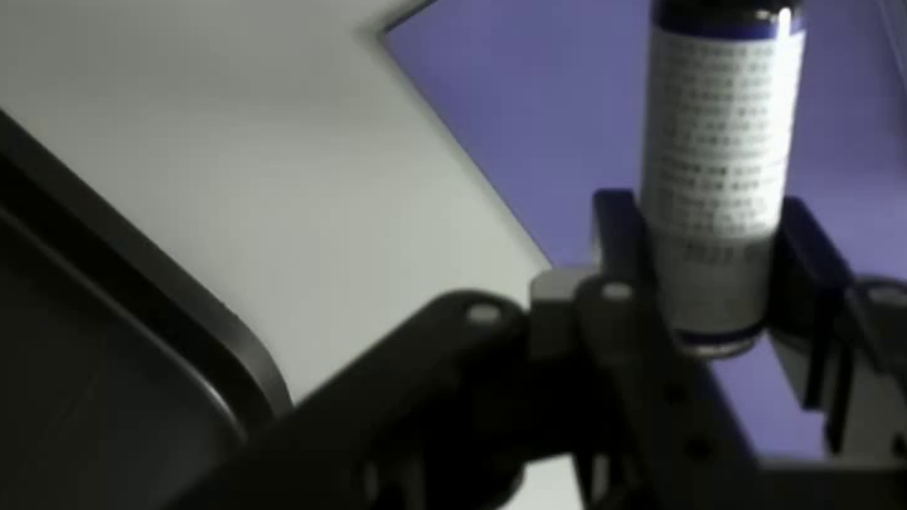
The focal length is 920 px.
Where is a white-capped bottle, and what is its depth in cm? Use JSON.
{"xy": [727, 108], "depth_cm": 14.9}
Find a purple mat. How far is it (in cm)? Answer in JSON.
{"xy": [543, 71], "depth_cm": 25.4}
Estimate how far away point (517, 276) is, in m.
0.286
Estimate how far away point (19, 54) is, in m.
0.252
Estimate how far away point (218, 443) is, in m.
0.289
